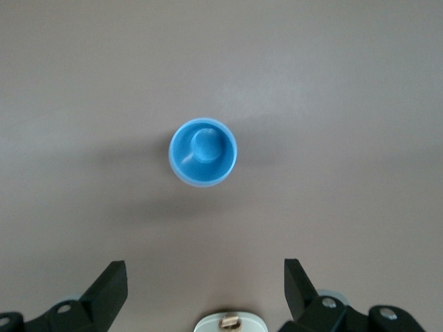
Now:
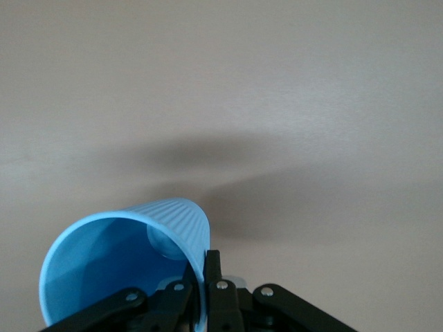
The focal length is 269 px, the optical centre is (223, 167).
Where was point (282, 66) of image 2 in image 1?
[257, 41]
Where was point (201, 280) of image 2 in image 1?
on the gripper
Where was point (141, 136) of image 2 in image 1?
[168, 84]
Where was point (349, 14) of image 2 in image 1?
[297, 11]
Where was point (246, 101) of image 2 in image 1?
[235, 62]
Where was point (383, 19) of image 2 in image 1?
[317, 14]
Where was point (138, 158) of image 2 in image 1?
[165, 99]
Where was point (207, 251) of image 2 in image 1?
on the gripper
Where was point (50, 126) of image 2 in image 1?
[104, 76]
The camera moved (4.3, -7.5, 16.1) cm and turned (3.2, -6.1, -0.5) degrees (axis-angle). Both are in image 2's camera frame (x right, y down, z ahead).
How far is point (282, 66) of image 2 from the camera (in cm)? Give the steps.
Same point in image 1: (257, 41)
Lens distortion: small
Corrected for the turn = (257, 41) rotated by (-3.2, 6.1, 0.5) degrees = (286, 57)
Disparity in y = 57 − 66 = -9 px, too small to triangulate
Depth ≈ 25.2 cm
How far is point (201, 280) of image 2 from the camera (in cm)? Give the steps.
Same point in image 1: it moves with the camera, so can't triangulate
Depth ≈ 12.6 cm
